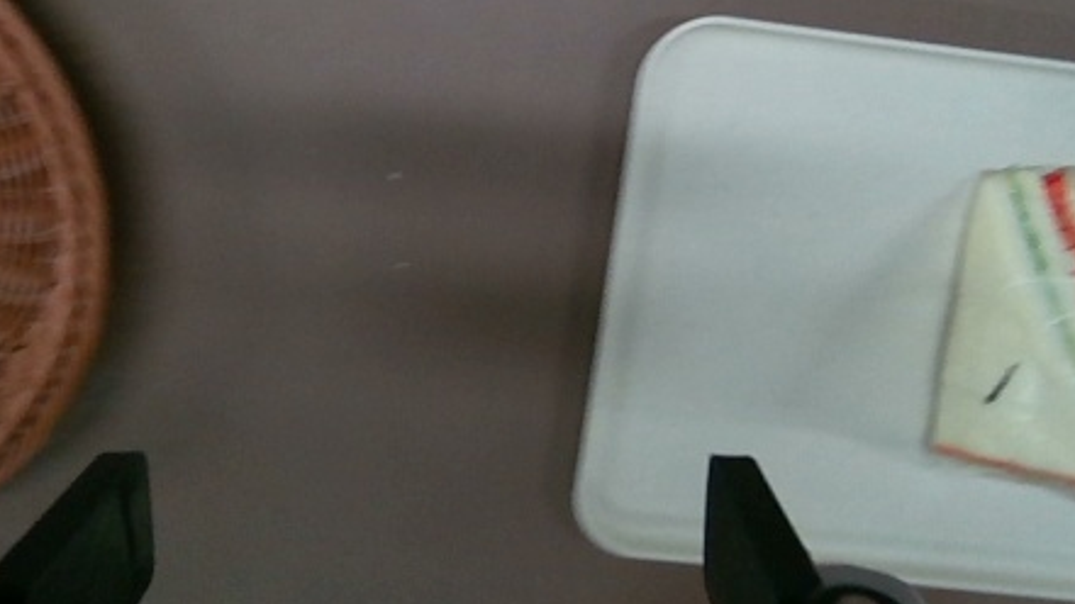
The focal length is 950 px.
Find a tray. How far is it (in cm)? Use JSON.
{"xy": [805, 161], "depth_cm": 43.3}
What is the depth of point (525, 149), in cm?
43.3
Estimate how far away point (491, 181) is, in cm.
43.5
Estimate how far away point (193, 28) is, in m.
0.419
